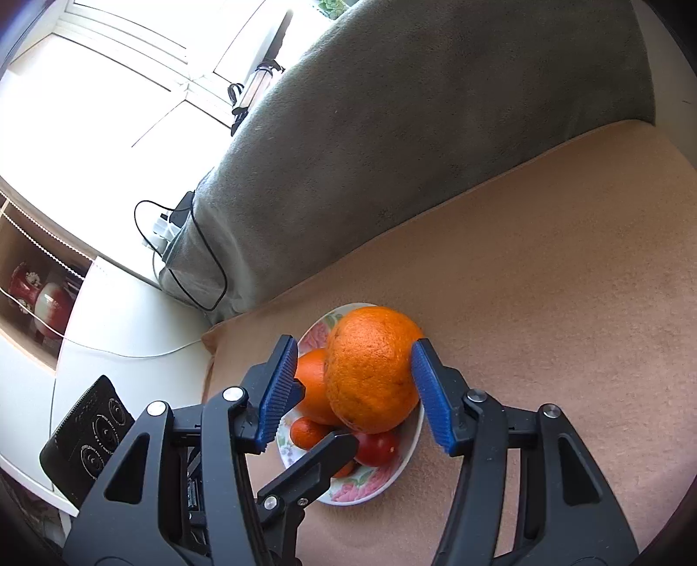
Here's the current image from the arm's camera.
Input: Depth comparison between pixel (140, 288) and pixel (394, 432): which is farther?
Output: pixel (140, 288)
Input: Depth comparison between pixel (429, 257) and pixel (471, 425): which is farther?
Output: pixel (429, 257)
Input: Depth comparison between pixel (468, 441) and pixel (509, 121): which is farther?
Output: pixel (509, 121)
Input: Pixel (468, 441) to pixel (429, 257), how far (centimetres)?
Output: 17.9 centimetres
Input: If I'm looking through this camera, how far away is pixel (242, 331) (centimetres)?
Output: 48.9 centimetres
